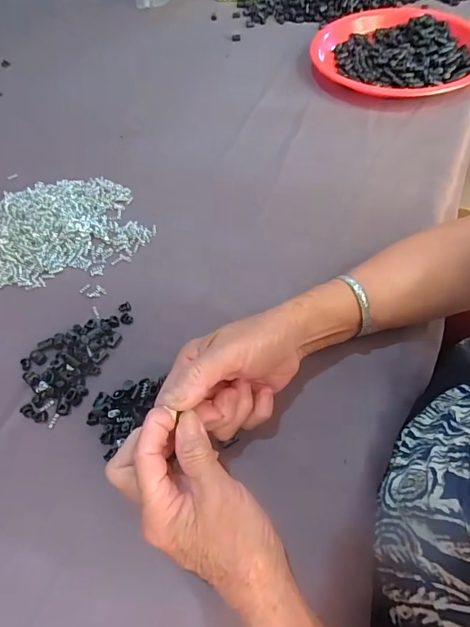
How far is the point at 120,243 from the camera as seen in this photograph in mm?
453

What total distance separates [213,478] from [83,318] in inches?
9.33

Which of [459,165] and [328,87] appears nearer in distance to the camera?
[459,165]

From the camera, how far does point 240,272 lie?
401 mm

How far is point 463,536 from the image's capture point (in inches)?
9.84

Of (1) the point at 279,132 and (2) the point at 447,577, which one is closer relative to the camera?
(2) the point at 447,577

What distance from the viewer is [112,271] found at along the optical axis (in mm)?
436

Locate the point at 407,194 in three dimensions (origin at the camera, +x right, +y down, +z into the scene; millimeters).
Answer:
(202, -138, 454)

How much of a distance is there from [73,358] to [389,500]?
30.4cm

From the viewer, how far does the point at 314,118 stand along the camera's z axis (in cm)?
55.8

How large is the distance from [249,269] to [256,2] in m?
0.682

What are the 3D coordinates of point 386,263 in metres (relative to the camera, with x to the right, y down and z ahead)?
(0.128, -0.041, 0.327)

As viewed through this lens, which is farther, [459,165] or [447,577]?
[459,165]

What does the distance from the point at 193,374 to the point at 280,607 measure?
0.140 metres

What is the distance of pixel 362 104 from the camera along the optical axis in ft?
1.841

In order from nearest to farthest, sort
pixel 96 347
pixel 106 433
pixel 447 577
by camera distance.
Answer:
pixel 447 577
pixel 106 433
pixel 96 347

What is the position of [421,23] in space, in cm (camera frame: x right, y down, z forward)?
(29.7, -46.0, 62.1)

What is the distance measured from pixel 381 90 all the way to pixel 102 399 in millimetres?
542

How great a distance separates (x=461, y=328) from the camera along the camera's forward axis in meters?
0.405

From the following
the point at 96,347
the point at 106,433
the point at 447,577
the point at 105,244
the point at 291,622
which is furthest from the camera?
the point at 105,244

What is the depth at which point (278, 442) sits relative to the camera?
315 millimetres

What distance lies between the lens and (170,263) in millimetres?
423

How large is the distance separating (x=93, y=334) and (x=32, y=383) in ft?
0.224
